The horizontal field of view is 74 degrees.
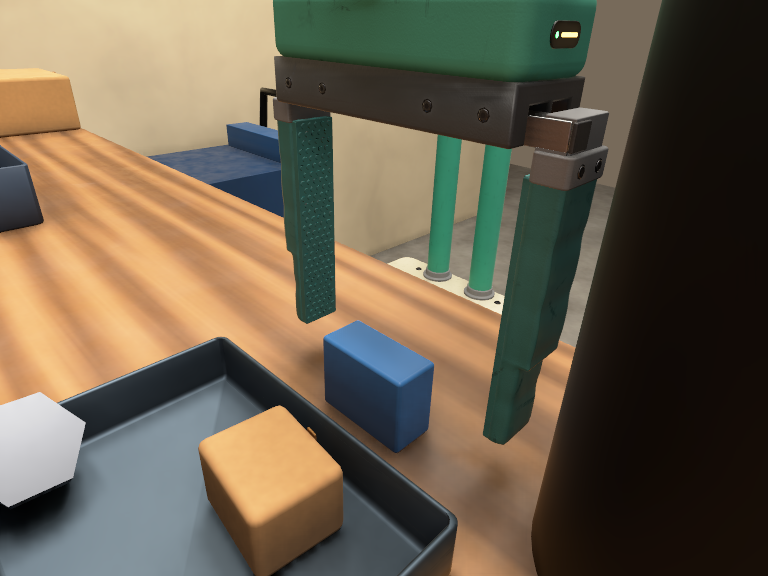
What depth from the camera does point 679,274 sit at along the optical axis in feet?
0.384

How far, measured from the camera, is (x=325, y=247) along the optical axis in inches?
11.76

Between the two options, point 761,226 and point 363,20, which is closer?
point 761,226

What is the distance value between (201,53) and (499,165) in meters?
1.065

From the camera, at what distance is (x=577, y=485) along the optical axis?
16.5 cm

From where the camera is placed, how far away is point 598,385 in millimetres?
150

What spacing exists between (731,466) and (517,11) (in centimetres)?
13.1

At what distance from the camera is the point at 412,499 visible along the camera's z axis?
7.87 inches

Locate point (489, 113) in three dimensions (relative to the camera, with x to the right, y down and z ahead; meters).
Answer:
(0.034, -0.056, 0.164)

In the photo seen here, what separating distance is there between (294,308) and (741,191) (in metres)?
0.309

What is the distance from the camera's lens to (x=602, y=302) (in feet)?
0.488

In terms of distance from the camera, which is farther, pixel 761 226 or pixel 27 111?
pixel 27 111

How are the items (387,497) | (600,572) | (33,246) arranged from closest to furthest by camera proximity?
(600,572) < (387,497) < (33,246)

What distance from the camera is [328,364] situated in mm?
269

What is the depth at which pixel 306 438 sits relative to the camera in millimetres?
207

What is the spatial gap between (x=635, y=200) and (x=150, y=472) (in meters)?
0.228

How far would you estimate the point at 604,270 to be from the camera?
0.149m

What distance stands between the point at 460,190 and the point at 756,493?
2861 millimetres

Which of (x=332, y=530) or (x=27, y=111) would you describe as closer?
(x=332, y=530)

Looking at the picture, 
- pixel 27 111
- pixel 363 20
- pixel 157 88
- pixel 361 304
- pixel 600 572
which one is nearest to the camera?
pixel 600 572

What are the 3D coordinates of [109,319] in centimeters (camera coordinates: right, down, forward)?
(-19.2, 2.2, 35.5)

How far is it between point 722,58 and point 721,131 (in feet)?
0.046

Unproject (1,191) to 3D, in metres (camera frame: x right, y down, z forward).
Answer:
(-0.356, -0.090, 0.472)
